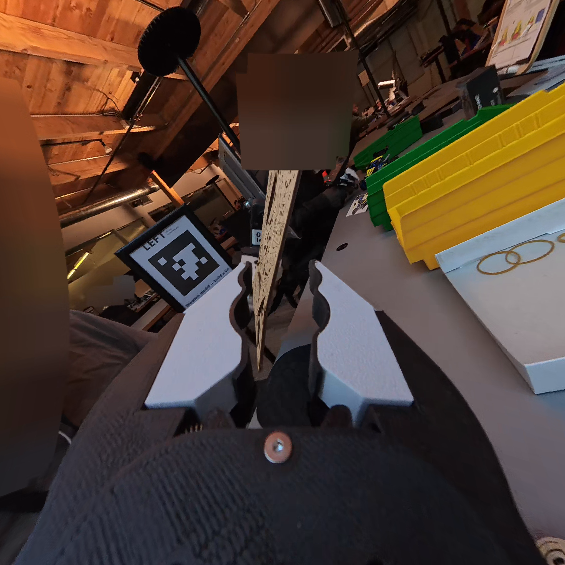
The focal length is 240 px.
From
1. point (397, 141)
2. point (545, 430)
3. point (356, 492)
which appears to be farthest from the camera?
point (397, 141)

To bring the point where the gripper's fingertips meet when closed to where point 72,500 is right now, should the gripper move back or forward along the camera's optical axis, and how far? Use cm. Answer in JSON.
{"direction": "back", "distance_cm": 10.7}

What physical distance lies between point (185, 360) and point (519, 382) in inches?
9.79

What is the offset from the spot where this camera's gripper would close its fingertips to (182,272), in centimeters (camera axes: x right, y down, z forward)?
(-31.1, -1.9, 58.8)

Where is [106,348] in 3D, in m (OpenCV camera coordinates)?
(-0.284, 0.107, 0.382)

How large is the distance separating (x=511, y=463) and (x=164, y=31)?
1953 mm

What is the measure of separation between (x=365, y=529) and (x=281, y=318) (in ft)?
7.090

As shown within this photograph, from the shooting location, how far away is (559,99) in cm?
35.1

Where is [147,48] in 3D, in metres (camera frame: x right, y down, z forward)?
(-0.718, -1.242, 1.258)

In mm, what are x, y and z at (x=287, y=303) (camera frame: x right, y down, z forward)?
(50, 209, 2320)

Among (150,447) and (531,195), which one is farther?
(531,195)

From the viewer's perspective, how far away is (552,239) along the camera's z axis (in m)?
0.265

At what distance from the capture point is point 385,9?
4.456m

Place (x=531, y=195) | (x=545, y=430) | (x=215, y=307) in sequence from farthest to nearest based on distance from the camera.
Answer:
1. (x=531, y=195)
2. (x=545, y=430)
3. (x=215, y=307)

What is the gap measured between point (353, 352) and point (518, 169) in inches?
12.81

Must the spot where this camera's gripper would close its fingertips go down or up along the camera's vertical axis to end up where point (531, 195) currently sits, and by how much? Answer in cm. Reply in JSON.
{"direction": "up", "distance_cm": 8.5}

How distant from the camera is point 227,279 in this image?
0.114 meters

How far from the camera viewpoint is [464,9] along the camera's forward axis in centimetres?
422.4

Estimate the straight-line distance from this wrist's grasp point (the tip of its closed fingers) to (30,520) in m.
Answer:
0.352

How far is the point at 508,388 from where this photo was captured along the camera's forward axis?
7.37 inches

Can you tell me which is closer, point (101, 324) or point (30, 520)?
point (30, 520)

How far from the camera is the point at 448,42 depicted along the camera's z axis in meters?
4.066

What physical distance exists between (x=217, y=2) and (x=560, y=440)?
540.2 centimetres

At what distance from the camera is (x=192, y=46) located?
4.706ft

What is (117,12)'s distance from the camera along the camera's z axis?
105.72 inches

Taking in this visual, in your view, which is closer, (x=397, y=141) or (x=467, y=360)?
(x=467, y=360)

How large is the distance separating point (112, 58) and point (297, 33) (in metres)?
3.044
